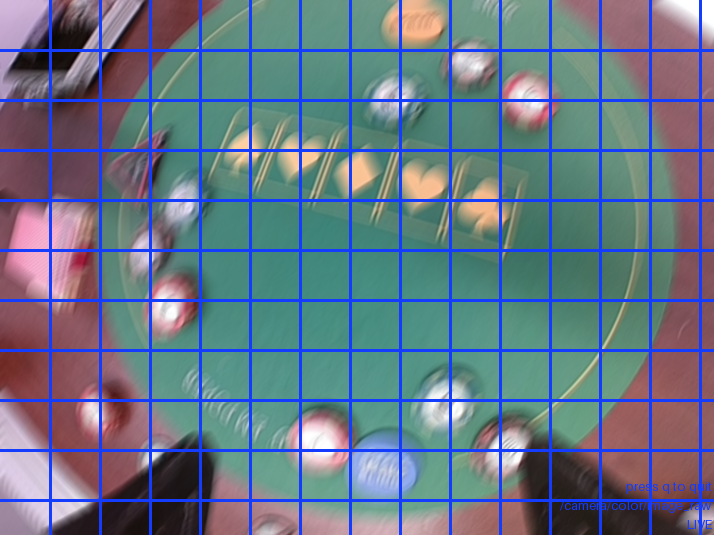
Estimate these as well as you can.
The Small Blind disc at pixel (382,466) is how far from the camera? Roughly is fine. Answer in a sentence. The Small Blind disc at pixel (382,466) is at a depth of 23cm.
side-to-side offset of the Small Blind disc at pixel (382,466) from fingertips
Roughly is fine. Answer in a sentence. The horizontal offset in the image from the tool tip to the Small Blind disc at pixel (382,466) is 1cm right.
